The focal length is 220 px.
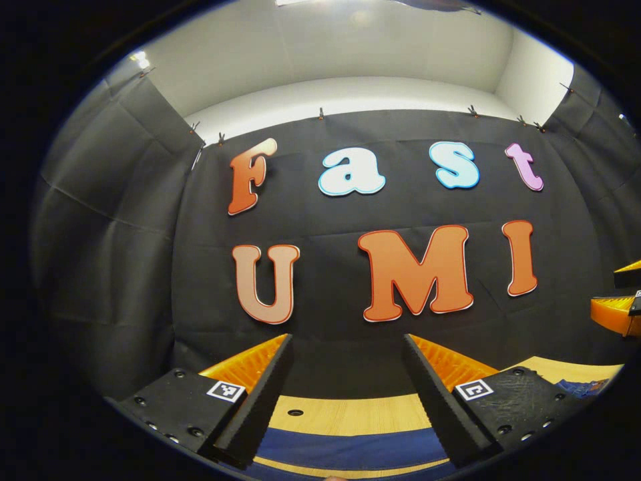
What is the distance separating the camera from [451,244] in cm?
60.0

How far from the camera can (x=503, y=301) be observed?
0.540 meters

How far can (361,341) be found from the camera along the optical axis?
617 millimetres

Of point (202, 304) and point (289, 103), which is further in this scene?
point (289, 103)

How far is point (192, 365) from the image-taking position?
611 millimetres

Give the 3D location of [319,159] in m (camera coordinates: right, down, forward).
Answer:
(-0.011, -0.354, 0.777)

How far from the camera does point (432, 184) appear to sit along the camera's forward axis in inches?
25.69

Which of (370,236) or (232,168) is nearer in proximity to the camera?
(370,236)

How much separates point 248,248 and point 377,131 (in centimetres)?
73.2

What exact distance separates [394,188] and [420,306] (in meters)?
0.458

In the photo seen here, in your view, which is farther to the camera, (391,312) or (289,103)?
(289,103)

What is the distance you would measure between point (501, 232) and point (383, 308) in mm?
547

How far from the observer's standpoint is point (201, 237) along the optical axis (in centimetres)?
79.3

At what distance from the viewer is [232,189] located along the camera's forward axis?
83.8 centimetres

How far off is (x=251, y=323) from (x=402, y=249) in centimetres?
59.7

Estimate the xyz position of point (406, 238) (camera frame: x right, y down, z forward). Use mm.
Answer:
(270, -7, 635)

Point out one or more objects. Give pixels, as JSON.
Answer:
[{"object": "leg", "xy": [347, 449]}, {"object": "table", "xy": [347, 414]}]

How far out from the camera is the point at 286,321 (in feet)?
2.169
